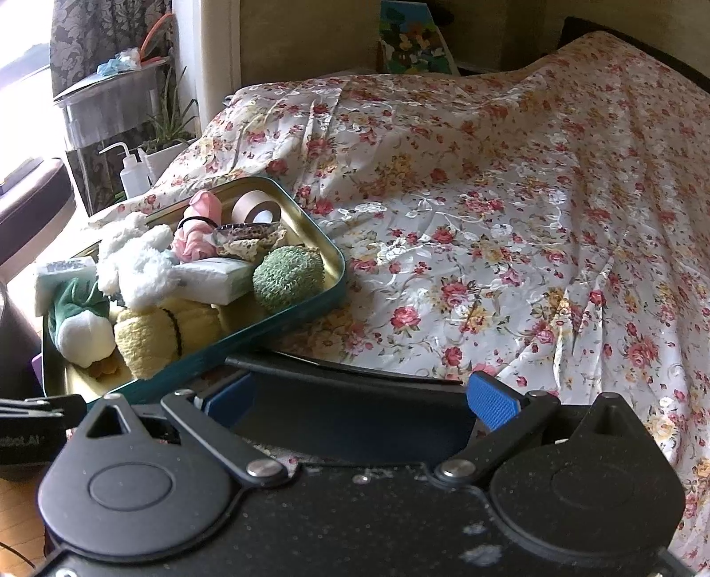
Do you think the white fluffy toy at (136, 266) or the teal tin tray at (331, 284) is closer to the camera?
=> the white fluffy toy
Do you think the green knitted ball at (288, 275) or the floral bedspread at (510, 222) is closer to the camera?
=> the green knitted ball
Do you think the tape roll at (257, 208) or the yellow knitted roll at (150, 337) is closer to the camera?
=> the yellow knitted roll
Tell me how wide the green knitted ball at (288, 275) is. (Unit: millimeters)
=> Something like 61mm.
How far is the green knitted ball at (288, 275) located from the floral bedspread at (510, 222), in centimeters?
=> About 26cm.
